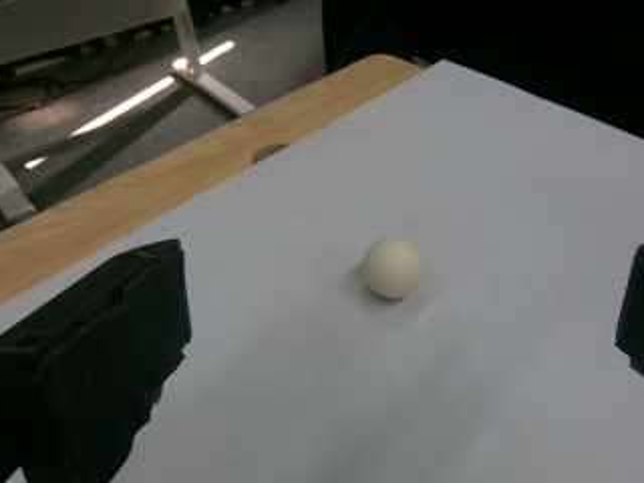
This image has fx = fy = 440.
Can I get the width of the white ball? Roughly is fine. Roughly 4 cm.
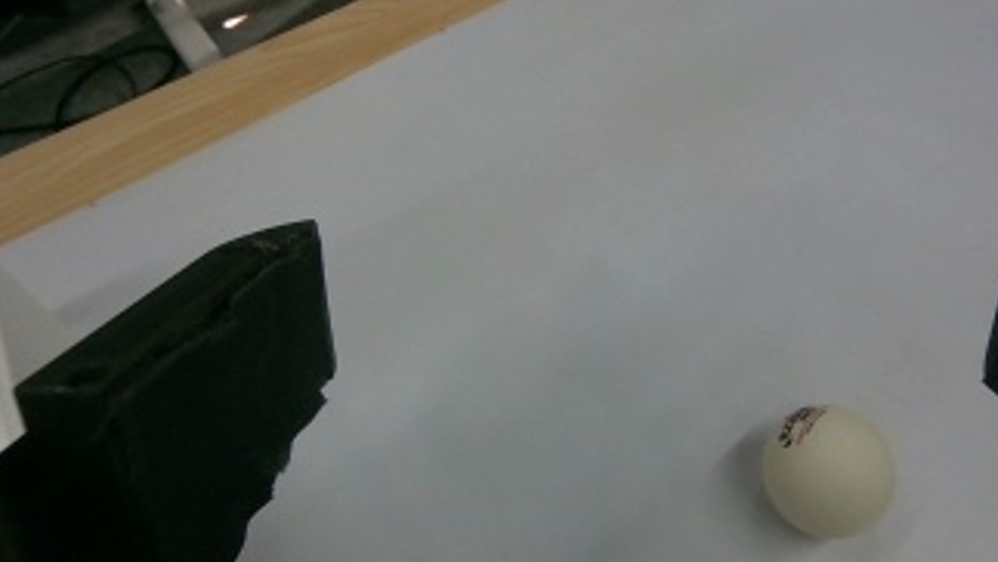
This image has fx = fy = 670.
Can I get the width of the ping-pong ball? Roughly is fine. Roughly 4 cm.
